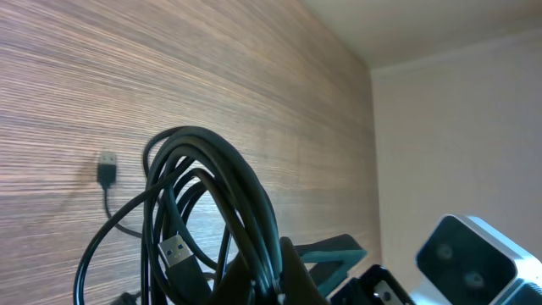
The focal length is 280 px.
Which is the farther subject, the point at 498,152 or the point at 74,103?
the point at 498,152

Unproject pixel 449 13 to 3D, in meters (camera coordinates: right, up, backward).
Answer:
(0.411, 0.322, -0.628)

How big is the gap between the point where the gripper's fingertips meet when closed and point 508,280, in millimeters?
123

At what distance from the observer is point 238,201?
0.246ft

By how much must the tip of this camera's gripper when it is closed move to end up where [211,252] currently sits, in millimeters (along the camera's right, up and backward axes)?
(-72, -88, -239)

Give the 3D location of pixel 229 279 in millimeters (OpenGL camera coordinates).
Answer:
(-10, -29, -64)

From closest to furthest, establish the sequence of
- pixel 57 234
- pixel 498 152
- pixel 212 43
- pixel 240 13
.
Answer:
1. pixel 57 234
2. pixel 212 43
3. pixel 240 13
4. pixel 498 152

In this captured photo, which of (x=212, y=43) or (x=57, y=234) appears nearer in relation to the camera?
(x=57, y=234)

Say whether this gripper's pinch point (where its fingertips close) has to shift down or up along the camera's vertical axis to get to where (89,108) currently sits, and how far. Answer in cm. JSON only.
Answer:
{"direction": "up", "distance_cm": 7.4}

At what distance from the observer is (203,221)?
32.9 cm

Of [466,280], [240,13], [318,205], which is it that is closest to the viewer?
[466,280]

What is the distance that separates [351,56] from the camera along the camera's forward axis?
30.68 inches

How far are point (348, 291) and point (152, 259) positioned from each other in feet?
0.475

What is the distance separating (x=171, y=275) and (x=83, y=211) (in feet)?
0.517

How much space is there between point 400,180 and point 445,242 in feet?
2.444

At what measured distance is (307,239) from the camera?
1.681 ft

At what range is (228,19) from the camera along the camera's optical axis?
392 millimetres

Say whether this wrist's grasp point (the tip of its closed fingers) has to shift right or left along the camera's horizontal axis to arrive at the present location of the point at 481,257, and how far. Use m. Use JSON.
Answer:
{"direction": "right", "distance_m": 0.111}

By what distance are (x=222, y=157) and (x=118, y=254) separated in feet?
0.746

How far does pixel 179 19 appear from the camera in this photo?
12.85 inches

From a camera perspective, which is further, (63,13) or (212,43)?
(212,43)

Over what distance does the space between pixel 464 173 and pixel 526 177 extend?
12.5 cm

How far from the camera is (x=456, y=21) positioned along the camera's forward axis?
657 mm

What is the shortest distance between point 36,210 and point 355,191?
2.116 feet

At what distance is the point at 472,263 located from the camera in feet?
0.475

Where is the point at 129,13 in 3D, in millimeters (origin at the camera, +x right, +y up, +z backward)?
(-145, 144, -279)

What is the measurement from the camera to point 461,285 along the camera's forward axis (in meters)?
0.147
